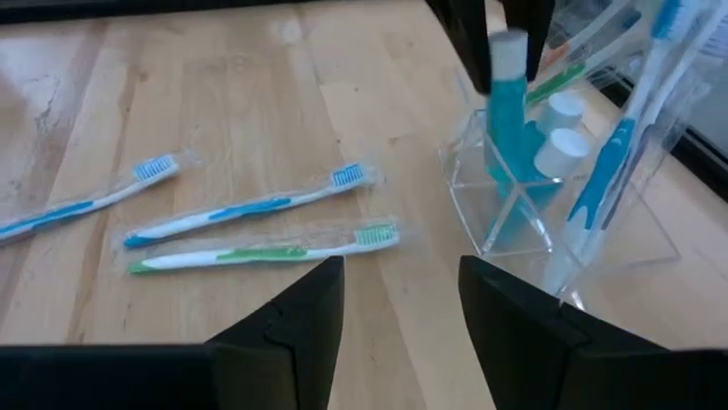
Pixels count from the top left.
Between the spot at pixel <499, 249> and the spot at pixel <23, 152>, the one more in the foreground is the spot at pixel <499, 249>.
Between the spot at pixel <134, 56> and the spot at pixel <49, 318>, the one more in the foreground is the spot at pixel <49, 318>.
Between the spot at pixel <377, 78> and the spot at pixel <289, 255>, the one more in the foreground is the spot at pixel <289, 255>.
